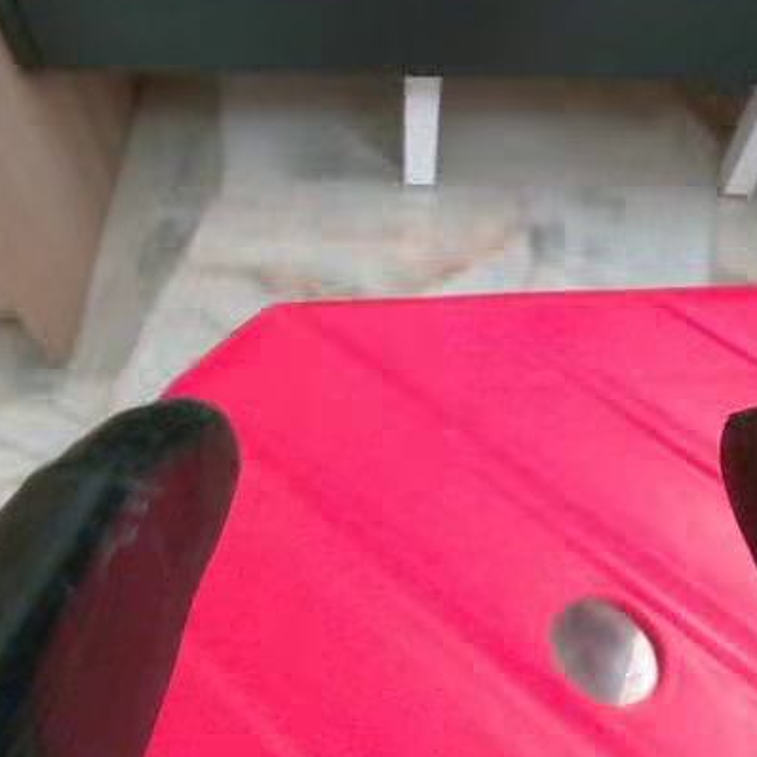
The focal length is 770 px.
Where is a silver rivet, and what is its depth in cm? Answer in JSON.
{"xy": [607, 649], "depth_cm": 21.3}
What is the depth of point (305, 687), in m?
0.206
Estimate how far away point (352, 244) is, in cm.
90.5
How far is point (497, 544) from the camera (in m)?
0.231
